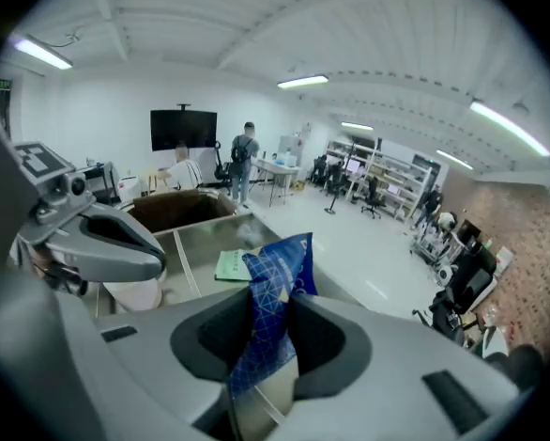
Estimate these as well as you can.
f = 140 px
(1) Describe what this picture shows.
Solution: A robot gripper holds a patterned packet over a table in a white-walled workshop, with people, desks, shelves and office chairs in the background.
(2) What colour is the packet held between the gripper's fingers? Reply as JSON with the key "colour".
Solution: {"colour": "blue"}
(3) How far do you reckon the blue packet at (x=274, y=295) is from pixel (x=260, y=186)?
Solution: 3.88 meters
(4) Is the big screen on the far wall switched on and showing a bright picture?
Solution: No, it looks dark.
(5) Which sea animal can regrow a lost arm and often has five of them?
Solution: A starfish can regrow a lost arm and often has five of them.
